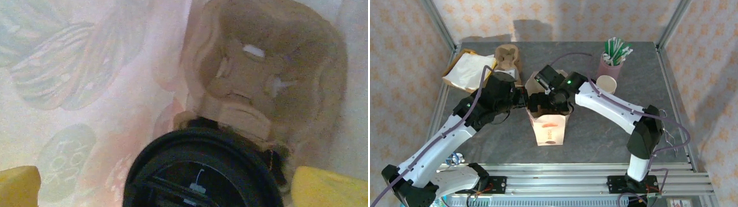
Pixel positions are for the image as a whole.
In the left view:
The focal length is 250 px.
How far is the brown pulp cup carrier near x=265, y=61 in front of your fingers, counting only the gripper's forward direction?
Roughly 14.5cm
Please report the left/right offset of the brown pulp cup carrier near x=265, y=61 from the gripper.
Right 9.1cm
